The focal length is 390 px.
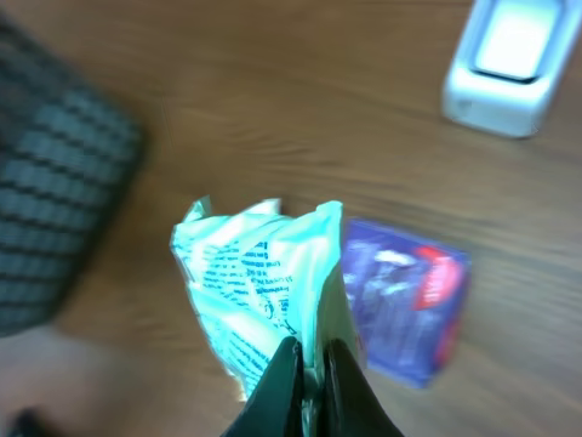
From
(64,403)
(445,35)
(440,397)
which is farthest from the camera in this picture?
(64,403)

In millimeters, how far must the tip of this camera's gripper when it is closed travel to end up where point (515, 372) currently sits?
337

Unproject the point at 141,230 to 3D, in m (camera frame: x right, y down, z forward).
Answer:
(-0.215, 0.016, 0.580)

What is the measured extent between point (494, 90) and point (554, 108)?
0.281 feet

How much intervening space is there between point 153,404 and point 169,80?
1.563 feet

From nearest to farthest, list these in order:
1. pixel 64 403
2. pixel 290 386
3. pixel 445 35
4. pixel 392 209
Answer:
pixel 290 386 < pixel 392 209 < pixel 445 35 < pixel 64 403

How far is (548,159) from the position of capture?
38.0cm

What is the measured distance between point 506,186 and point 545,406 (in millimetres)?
206

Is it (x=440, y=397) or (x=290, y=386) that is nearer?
(x=290, y=386)

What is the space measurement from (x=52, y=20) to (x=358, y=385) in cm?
103.0

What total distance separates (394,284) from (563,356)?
0.528ft

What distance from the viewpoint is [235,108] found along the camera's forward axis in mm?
568

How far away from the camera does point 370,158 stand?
0.461 metres

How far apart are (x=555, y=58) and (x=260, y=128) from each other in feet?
1.136

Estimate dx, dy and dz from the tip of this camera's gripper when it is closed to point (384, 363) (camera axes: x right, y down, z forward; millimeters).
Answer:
(78, 94, 249)

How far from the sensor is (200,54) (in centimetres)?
63.0

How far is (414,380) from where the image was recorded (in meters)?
0.332

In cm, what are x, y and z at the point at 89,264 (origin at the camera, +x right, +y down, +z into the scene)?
(-30.0, 6.8, 60.3)

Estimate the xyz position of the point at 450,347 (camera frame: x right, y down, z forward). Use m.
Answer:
(0.155, 0.125, 0.372)

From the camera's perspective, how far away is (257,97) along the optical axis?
1.828ft

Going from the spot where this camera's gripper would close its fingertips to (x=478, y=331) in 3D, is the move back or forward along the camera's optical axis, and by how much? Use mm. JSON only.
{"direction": "forward", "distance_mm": 271}

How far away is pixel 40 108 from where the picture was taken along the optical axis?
442mm

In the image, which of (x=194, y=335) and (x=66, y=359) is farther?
(x=66, y=359)

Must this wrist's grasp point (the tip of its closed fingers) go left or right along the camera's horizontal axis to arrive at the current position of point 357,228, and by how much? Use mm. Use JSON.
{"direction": "right", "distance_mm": 61}

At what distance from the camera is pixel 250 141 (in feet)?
1.776

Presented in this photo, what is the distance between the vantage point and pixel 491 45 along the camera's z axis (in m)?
0.361

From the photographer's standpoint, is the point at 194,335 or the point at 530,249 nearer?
the point at 530,249
